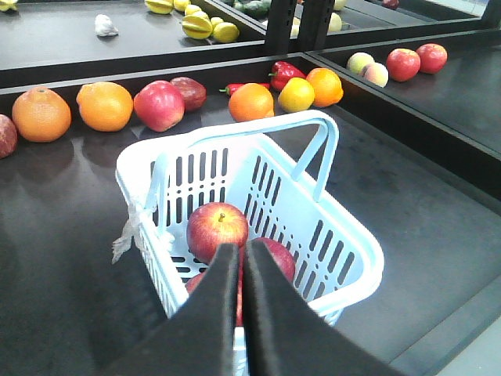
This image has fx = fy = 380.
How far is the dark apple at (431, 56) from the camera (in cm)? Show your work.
Physical span ≈ 9.1 cm
Edge pixels: (429, 43), (435, 72)
Apparent span = √((435 - 429)² + (72 - 43)²) = 30 px
Distance from the camera = focal length × physical span / apparent span = 380 × 9.1 / 30 = 115.3 cm
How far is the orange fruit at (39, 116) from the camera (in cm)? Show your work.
Physical span ≈ 9.0 cm
Edge pixels: (21, 135), (60, 96)
Apparent span = √((60 - 21)² + (135 - 96)²) = 55 px
Distance from the camera = focal length × physical span / apparent span = 380 × 9.0 / 55 = 62.2 cm
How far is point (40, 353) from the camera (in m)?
0.391
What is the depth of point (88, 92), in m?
0.690
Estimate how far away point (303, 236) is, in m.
0.443
